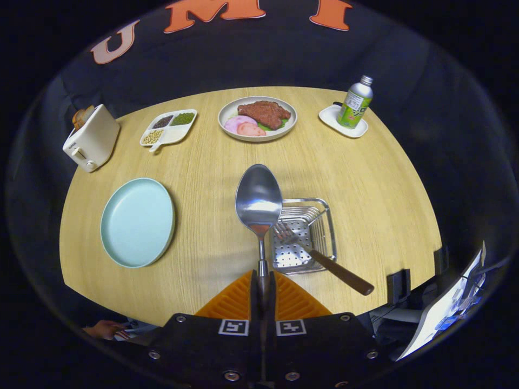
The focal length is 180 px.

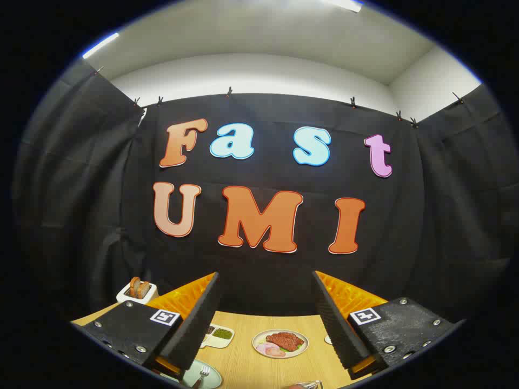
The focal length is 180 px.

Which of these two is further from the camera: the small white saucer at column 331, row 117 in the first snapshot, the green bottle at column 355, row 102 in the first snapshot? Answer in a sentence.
Depth comparison of the small white saucer at column 331, row 117 in the first snapshot and the green bottle at column 355, row 102 in the first snapshot: the farther is the small white saucer.
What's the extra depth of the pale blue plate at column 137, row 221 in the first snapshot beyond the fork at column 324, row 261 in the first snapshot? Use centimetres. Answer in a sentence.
The depth of the pale blue plate at column 137, row 221 in the first snapshot exceeds that of the fork at column 324, row 261 in the first snapshot by 14.2 centimeters.
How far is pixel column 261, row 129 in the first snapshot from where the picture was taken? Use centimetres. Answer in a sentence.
In camera coordinates, pixel column 261, row 129 in the first snapshot has a depth of 40.9 centimeters.
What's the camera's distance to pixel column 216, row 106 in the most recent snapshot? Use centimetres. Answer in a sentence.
The scene depth at pixel column 216, row 106 in the most recent snapshot is 88.4 centimeters.
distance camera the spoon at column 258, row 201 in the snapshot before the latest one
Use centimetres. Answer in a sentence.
The spoon at column 258, row 201 in the snapshot before the latest one sits 15.2 centimeters from the camera.
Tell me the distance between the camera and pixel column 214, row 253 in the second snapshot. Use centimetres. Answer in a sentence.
The camera sees pixel column 214, row 253 in the second snapshot at a depth of 78.2 centimeters.
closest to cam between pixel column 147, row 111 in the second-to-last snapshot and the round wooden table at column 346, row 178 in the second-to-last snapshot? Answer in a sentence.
Of pixel column 147, row 111 in the second-to-last snapshot and the round wooden table at column 346, row 178 in the second-to-last snapshot, the camera is closer to the round wooden table at column 346, row 178 in the second-to-last snapshot.
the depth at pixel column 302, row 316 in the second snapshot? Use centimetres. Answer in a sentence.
From where the picture was taken, pixel column 302, row 316 in the second snapshot is about 62.9 centimeters away.
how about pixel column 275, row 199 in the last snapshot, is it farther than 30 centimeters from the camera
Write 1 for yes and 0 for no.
1
